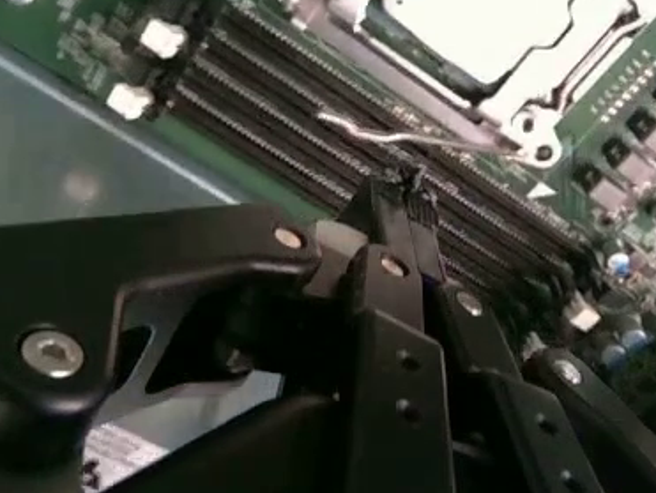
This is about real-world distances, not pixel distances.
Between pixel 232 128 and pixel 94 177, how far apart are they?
44mm

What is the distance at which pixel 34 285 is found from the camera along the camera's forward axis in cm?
7.9

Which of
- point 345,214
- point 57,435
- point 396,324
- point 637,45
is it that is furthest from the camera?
point 637,45

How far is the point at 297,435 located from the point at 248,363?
29 mm

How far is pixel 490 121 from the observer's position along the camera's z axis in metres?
0.194

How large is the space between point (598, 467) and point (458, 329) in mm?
29

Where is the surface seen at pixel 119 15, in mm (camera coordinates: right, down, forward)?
(-57, -63, 193)

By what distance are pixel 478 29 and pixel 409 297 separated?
95mm

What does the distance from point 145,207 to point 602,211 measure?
5.46 inches

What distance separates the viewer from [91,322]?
78 millimetres

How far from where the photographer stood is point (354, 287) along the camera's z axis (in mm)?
111

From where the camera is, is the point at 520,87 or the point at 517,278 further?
the point at 517,278

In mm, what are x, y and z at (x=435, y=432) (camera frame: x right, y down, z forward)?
(13, 22, 81)

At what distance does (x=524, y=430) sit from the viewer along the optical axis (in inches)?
3.46

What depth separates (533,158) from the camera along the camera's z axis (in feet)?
0.670

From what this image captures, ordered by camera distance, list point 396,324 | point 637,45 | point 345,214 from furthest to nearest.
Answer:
point 637,45
point 345,214
point 396,324

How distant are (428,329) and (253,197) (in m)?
0.111

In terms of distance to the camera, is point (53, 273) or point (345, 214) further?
point (345, 214)

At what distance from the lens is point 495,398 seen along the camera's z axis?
3.72 inches

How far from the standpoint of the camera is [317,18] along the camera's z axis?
185 millimetres

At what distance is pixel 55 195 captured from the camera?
21.4cm

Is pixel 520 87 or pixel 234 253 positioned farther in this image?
pixel 520 87

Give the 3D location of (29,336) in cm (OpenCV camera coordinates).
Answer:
(-3.1, 0.9, 7.2)
